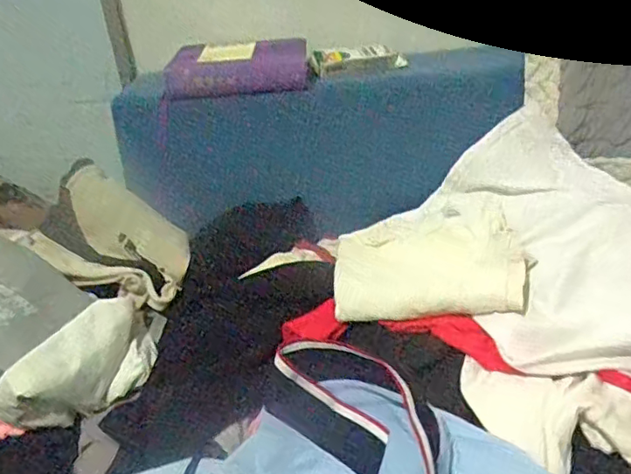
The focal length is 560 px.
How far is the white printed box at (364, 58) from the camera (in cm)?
79.2
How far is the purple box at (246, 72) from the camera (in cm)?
76.4
